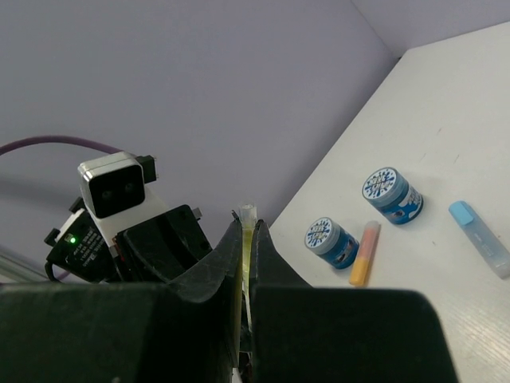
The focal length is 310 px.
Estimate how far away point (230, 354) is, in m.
0.072
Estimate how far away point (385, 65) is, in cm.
88.4
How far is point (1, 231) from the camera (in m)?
0.650
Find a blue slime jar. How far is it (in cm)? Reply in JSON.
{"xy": [390, 194], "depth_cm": 45.7}
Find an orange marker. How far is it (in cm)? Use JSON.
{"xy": [365, 254], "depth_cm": 49.5}
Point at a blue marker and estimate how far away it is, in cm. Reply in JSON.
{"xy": [478, 238], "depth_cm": 37.1}
